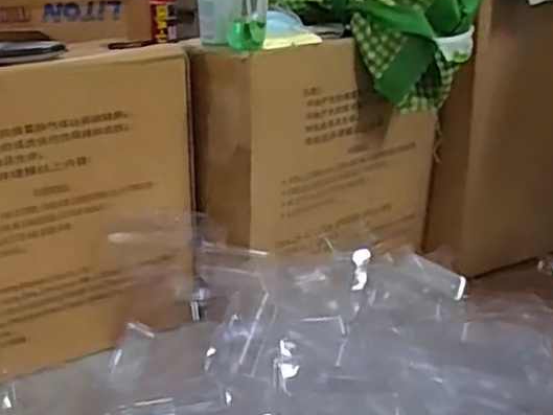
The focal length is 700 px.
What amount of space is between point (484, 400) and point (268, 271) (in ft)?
0.596

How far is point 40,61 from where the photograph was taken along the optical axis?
55.0 cm

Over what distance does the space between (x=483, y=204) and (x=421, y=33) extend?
27.8 cm

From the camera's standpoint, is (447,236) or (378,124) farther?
(447,236)

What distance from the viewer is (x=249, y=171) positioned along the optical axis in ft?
2.041

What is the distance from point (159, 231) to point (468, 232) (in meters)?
0.388

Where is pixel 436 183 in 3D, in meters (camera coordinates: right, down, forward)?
(0.175, -0.027, 0.824)

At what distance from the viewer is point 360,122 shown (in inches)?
28.24

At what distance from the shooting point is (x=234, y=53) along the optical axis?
60.7 centimetres

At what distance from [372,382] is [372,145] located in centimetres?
31.1

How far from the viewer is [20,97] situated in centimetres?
53.7

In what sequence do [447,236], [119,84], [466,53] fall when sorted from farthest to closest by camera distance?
[447,236] → [466,53] → [119,84]

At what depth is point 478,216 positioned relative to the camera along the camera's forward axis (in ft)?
2.812

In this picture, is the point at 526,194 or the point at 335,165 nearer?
the point at 335,165

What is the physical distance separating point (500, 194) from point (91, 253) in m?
0.502

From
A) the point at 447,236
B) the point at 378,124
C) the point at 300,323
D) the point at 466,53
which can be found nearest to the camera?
the point at 300,323

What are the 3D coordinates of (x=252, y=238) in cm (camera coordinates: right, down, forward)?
(-2.5, 2.9, 64.6)

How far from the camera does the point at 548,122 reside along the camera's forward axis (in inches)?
35.33

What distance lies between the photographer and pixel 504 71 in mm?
825

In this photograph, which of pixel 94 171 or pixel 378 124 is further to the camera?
pixel 378 124

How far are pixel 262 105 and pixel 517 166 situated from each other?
1.347 feet

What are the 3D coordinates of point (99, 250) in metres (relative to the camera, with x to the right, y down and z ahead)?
(-0.163, 0.039, 0.621)

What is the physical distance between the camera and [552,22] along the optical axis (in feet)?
2.735
